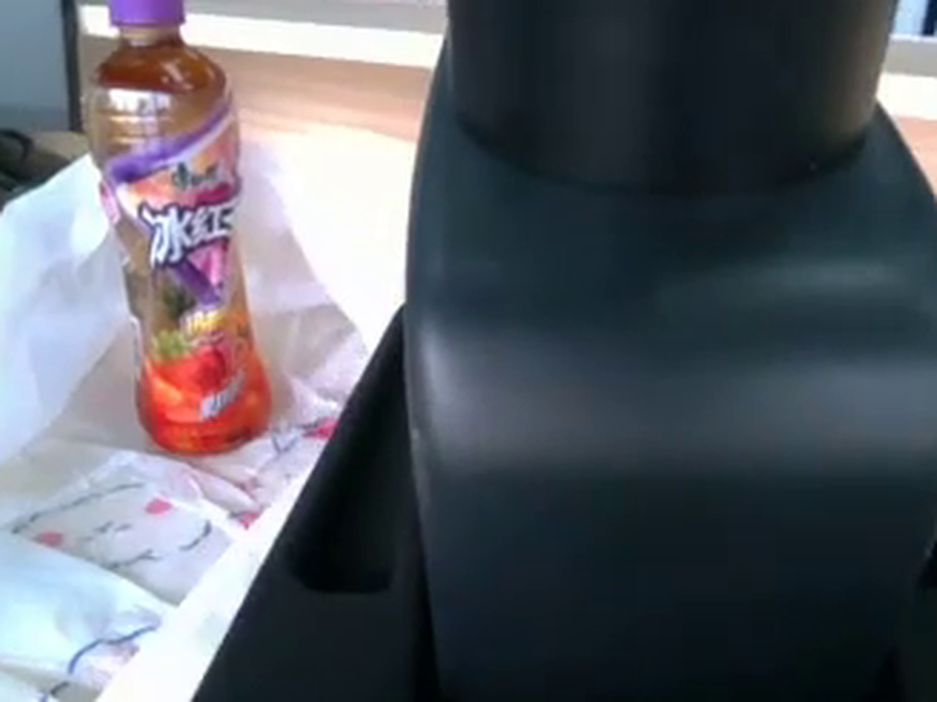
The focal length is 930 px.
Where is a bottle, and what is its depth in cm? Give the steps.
Location: (161, 109)
Endpoints: (111, 224), (236, 206)
Size in pixels = sqrt((236 - 111)^2 + (224 - 206)^2) = 126 px
Actual size: about 5.0 cm
Depth = focal length * actual size / size in pixels = 930 * 5.0 / 126 = 36.9 cm
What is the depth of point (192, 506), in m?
0.397
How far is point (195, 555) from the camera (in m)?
0.369
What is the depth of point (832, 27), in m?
0.057
